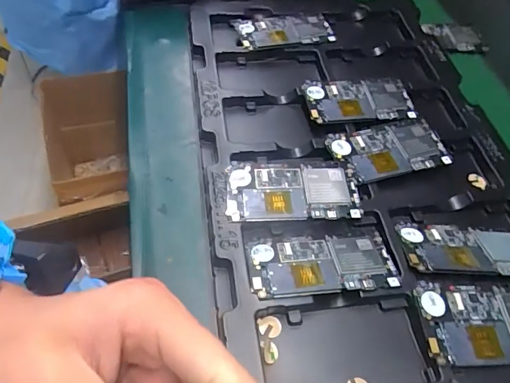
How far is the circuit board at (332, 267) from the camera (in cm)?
36.3
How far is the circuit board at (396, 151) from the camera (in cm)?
45.0
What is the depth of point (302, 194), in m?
0.404
